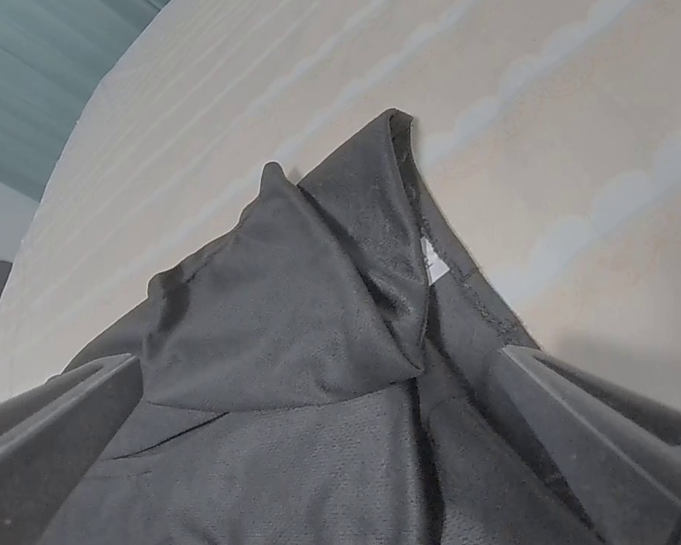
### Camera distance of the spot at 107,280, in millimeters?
377 mm or so.

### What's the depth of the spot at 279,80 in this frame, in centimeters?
It's about 29.2 cm away.

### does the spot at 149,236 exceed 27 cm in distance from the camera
Yes

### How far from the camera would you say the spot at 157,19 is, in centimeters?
Somewhere near 98.9 cm.

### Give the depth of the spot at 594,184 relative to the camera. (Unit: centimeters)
About 12.7 cm from the camera.

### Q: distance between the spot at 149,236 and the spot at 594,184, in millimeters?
351 mm or so.

